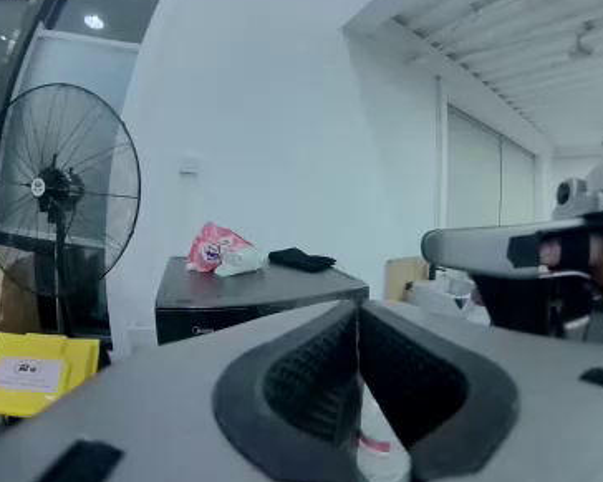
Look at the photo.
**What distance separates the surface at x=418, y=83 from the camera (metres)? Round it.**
roughly 1.78 m

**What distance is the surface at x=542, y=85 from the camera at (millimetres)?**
roughly 1666 mm

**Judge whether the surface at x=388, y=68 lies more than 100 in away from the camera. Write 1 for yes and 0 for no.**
0

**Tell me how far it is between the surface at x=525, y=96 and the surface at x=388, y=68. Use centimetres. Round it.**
roughly 227 cm

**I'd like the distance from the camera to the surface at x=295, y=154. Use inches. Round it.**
roughly 57 in

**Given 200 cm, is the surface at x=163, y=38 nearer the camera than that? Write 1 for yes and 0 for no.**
1

